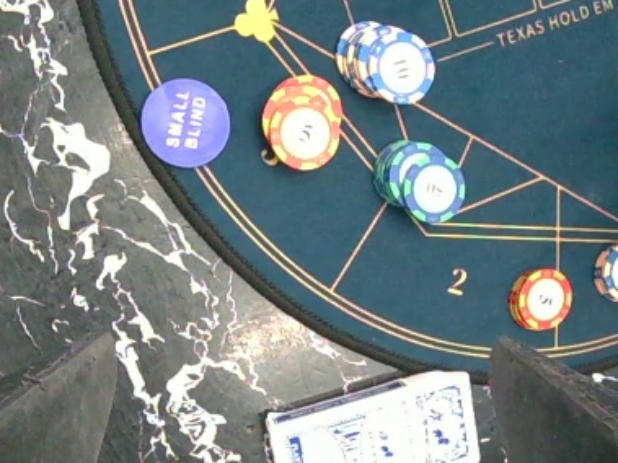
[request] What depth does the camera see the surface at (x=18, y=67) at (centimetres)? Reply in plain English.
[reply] From the viewpoint of this photo, the surface at (x=18, y=67) is 33.8 centimetres away.
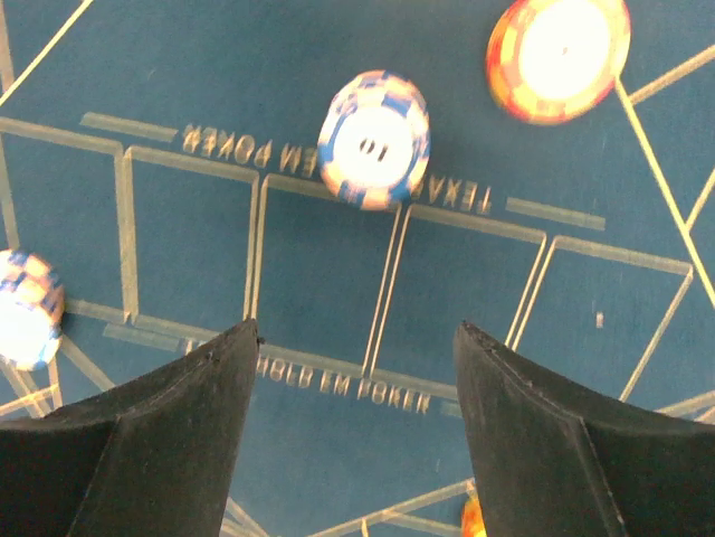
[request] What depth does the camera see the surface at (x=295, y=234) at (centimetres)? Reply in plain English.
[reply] From the viewpoint of this photo, the surface at (x=295, y=234) is 19.7 centimetres away.
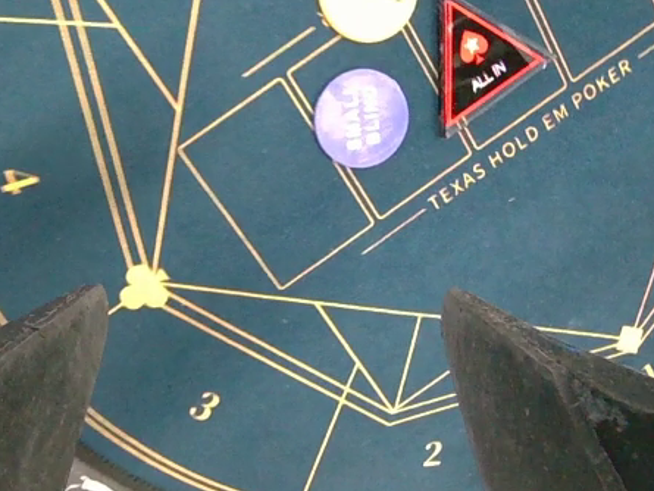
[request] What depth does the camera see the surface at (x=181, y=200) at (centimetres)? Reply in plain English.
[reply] From the viewpoint of this photo, the surface at (x=181, y=200) is 27.3 centimetres away.
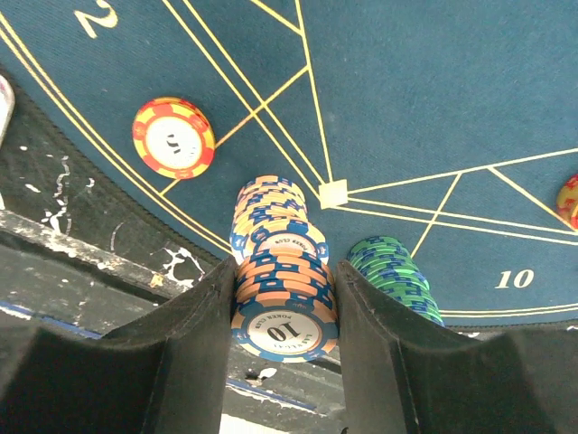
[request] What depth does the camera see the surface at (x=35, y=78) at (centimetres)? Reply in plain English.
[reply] From the viewpoint of this photo, the surface at (x=35, y=78) is 16.9 centimetres away.
